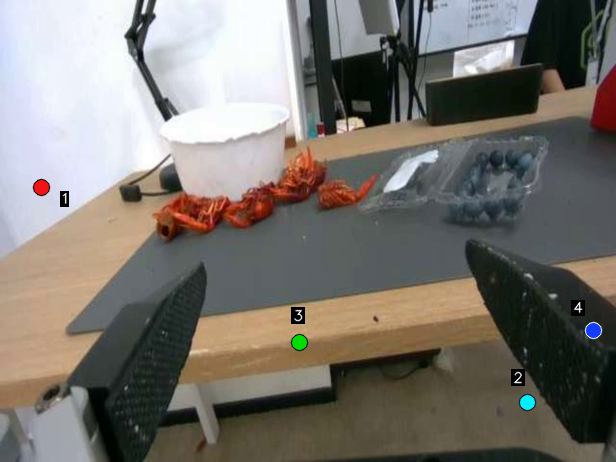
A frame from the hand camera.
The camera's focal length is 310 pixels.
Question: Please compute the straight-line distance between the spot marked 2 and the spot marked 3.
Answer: 115.6 centimeters

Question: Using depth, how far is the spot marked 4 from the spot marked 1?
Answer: 118.3 centimeters

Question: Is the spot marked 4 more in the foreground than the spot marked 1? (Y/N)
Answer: Y

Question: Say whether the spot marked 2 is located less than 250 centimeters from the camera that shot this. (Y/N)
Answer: Y

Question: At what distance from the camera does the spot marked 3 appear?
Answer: 25.6 centimeters

